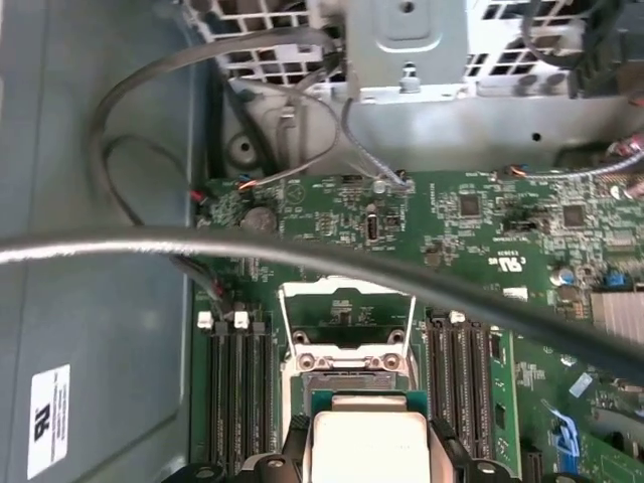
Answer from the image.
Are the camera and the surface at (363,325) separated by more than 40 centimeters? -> No.
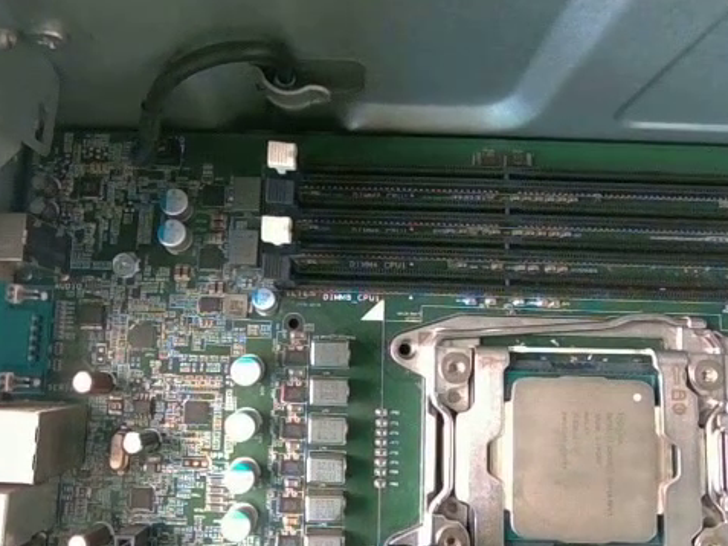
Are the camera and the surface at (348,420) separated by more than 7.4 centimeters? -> Yes.
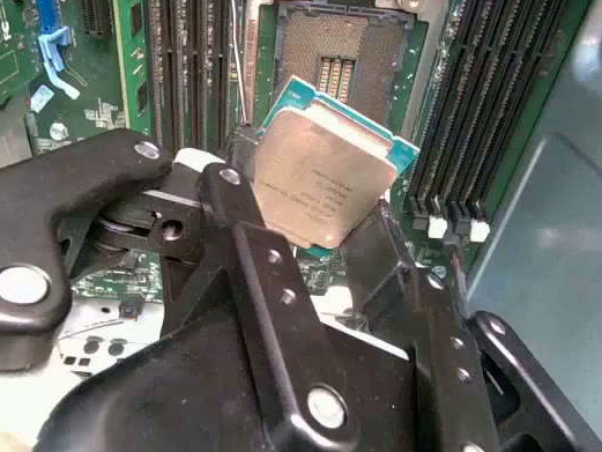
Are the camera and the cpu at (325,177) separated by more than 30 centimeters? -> No.
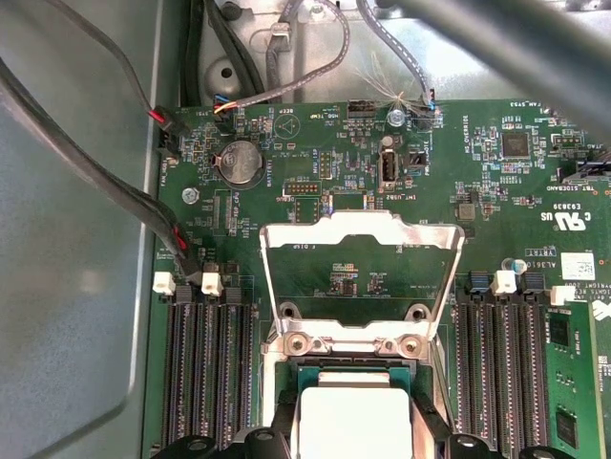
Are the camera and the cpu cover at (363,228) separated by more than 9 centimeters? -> Yes.
